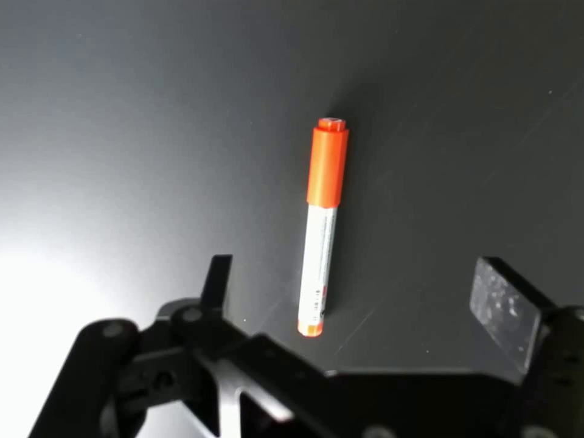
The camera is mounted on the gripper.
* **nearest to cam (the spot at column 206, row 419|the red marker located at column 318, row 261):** the spot at column 206, row 419
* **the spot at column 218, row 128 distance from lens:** 25.6 centimeters
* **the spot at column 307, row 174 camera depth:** 26.8 centimeters
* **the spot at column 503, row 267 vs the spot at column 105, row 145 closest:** the spot at column 503, row 267
